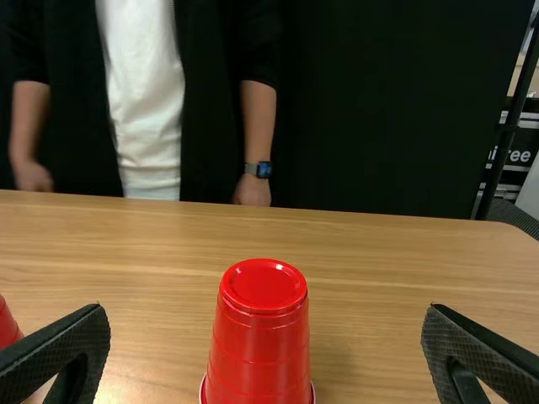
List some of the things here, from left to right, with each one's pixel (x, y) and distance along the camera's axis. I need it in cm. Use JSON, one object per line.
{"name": "red plastic cup", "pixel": [259, 354], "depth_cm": 21.5}
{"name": "wrist watch", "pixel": [263, 170], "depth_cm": 65.2}
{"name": "black curtain", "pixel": [386, 106], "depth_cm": 73.6}
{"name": "black metal pole", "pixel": [522, 92], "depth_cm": 75.0}

